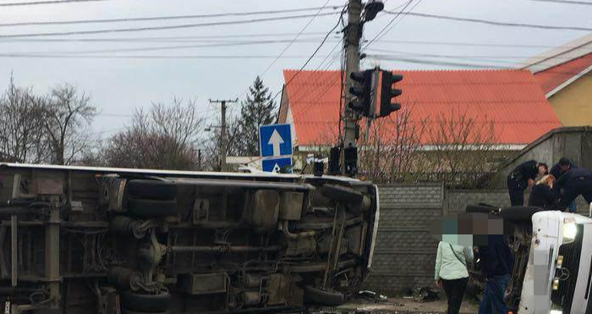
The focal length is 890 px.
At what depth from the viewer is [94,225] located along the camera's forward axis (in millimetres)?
10875

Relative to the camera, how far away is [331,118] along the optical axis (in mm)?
38370

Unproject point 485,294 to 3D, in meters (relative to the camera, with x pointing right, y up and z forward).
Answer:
(2.13, -1.55, 10.20)

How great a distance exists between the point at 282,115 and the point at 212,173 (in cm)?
3718

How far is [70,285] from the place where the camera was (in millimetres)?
11111

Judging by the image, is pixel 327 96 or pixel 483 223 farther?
pixel 327 96

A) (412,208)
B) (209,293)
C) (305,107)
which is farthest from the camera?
(305,107)

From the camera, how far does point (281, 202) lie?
12389mm

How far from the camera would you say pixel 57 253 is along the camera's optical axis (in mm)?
10530

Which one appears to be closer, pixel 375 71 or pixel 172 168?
pixel 375 71

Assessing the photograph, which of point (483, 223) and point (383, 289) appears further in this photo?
point (383, 289)

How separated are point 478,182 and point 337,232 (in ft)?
19.9

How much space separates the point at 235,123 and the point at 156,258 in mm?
54133

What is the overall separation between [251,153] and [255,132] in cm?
396

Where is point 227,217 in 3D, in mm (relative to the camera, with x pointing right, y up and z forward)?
(-950, -839, 12160)

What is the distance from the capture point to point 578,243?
35.5 ft

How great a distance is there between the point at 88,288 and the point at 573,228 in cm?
605

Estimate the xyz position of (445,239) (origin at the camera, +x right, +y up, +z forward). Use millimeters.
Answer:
(1741, -971, 10514)

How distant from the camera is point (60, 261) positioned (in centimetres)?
1087

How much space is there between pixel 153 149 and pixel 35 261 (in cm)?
4803

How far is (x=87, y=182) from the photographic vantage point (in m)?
10.9

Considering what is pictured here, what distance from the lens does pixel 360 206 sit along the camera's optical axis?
1373 centimetres

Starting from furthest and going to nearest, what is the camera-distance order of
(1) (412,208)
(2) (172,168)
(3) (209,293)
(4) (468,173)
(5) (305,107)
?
(2) (172,168) → (5) (305,107) → (4) (468,173) → (1) (412,208) → (3) (209,293)
